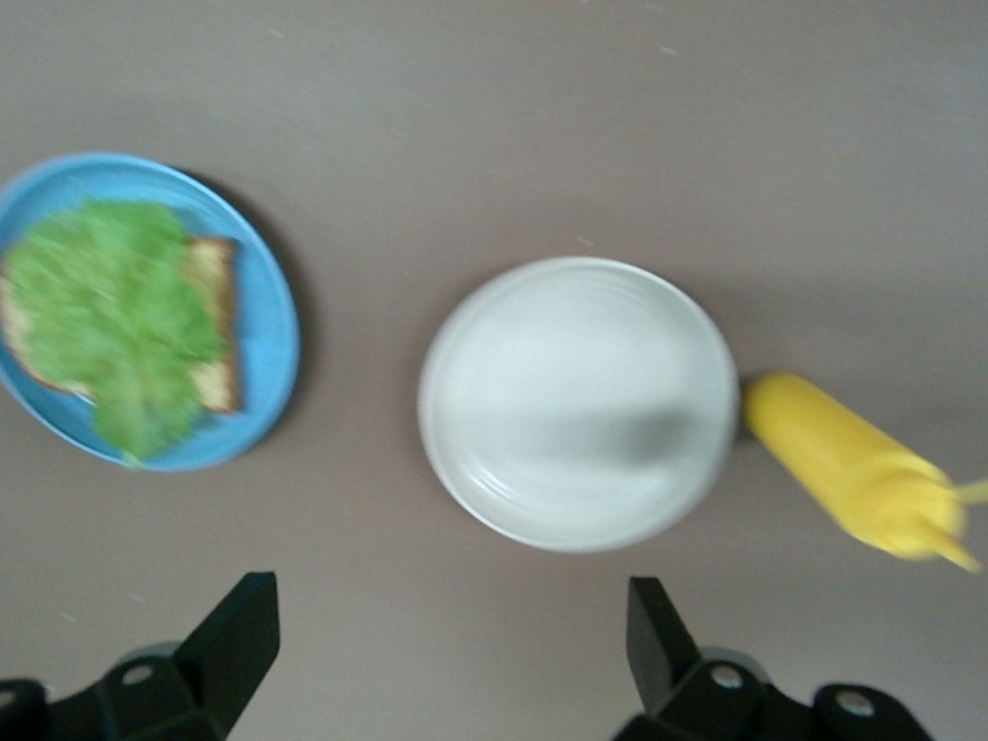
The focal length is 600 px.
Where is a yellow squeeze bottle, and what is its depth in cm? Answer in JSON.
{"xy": [886, 494], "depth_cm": 27.5}
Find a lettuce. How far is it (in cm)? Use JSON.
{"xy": [121, 328], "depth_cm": 35.7}
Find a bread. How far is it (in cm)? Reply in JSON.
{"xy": [207, 269], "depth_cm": 35.7}
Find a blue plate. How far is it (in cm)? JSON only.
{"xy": [56, 184], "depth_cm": 36.9}
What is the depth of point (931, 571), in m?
0.420
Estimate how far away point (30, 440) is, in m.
0.428
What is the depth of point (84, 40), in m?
0.350
